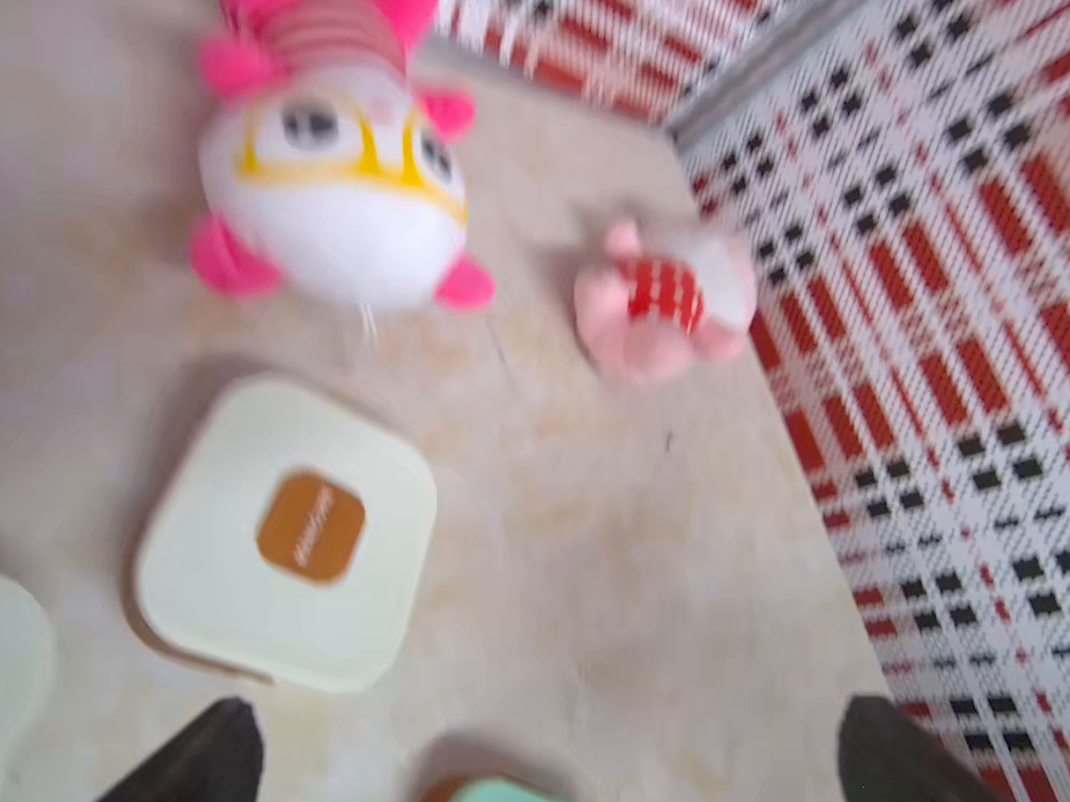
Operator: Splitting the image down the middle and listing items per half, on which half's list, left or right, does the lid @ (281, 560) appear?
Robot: left
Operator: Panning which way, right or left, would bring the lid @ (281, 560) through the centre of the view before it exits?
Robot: left
